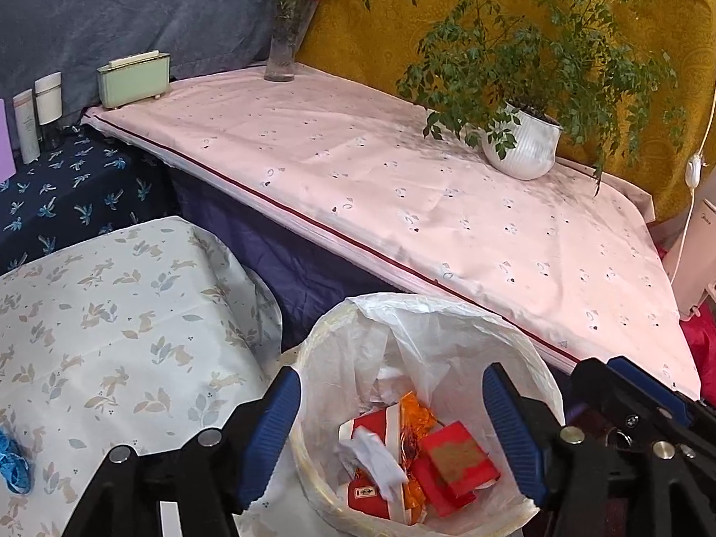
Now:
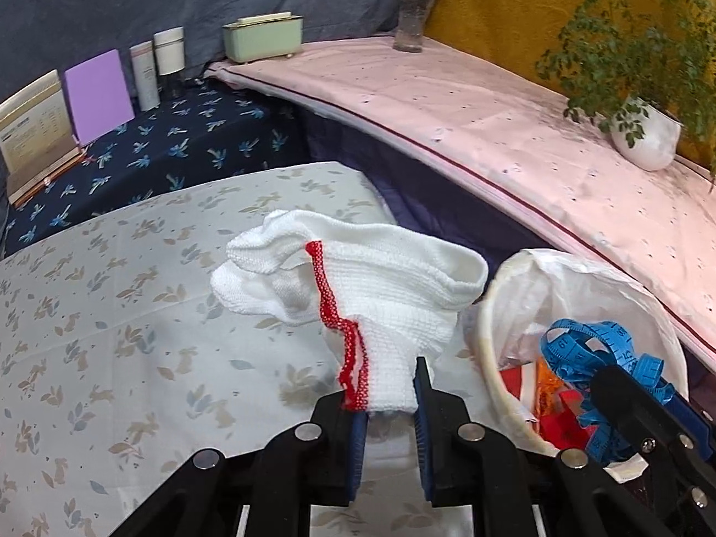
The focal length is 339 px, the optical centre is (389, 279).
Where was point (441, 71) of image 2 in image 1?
[304, 100]
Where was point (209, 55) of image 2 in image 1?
[86, 100]
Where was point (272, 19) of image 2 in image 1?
[139, 60]
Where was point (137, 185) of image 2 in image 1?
[13, 250]
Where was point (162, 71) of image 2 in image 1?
[41, 121]
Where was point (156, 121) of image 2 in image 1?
[33, 177]
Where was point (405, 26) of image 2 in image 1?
[275, 54]
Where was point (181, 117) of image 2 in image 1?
[54, 172]
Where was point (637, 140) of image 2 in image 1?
[509, 150]
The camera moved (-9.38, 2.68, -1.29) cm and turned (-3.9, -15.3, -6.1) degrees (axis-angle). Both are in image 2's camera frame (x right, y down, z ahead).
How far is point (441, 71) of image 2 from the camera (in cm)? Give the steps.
In image 1: (304, 100)
Lens distortion: too large to triangulate
Estimated depth ~ 72.8 cm
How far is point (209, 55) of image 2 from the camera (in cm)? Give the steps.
In image 1: (86, 100)
Lens distortion: too large to triangulate
Estimated depth ~ 68.4 cm
